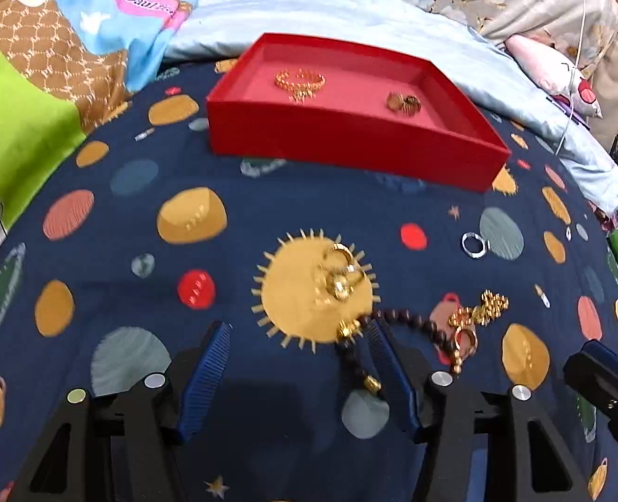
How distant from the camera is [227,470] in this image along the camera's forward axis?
0.10 metres

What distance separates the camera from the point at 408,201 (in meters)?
0.20

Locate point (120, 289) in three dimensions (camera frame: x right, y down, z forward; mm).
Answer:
(-105, 22, 135)

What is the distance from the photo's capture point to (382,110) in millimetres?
289

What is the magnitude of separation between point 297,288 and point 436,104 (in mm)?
313

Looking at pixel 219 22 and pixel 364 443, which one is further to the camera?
pixel 219 22

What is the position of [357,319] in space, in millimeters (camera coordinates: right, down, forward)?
(26, 36, 147)

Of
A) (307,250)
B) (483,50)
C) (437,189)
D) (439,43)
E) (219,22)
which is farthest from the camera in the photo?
(483,50)

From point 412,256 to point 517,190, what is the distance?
0.601 feet

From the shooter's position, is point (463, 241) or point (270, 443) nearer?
point (270, 443)

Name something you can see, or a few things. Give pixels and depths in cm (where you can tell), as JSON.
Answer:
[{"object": "gold bracelet", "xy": [299, 81]}, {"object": "dark bead bracelet", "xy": [404, 325]}, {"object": "silver ring", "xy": [474, 244]}, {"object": "red tray", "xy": [343, 141], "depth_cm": 19.4}, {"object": "gold chain", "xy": [479, 313]}]

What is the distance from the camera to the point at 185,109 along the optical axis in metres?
0.25

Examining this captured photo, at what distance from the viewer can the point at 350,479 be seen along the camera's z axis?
0.327 ft

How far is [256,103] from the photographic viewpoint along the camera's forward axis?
172 millimetres

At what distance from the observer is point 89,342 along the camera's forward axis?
0.377 ft

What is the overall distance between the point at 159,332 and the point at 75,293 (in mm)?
64

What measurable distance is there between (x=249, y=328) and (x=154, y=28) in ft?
1.51

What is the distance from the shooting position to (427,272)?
171mm
